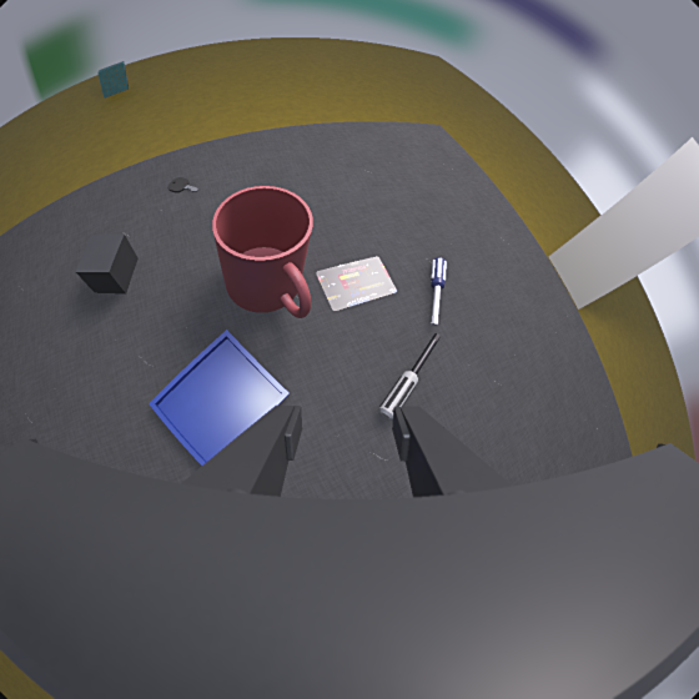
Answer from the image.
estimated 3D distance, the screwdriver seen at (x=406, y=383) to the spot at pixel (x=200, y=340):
21.7 centimetres
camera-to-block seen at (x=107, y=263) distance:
23.6 centimetres
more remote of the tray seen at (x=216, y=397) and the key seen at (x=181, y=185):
the key
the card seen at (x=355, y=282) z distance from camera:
35.1 centimetres
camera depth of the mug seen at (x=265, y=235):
31.3 centimetres
